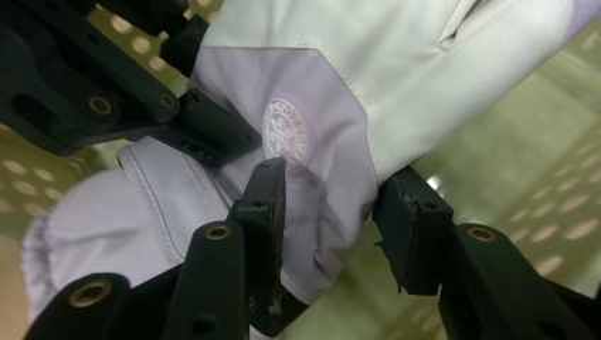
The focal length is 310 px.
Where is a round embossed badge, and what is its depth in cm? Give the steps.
Position in the image: (288, 133)
Edge pixels: (288, 102), (288, 169)
Apparent size = 169 - 102 = 67 px
Actual size: about 2.1 cm
Depth = focal length * actual size / apparent size = 310 * 2.1 / 67 = 9.7 cm
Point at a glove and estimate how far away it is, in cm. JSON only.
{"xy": [357, 78], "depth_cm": 8.6}
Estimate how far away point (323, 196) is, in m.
0.094
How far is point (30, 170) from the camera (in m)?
0.163
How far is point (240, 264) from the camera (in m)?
0.058
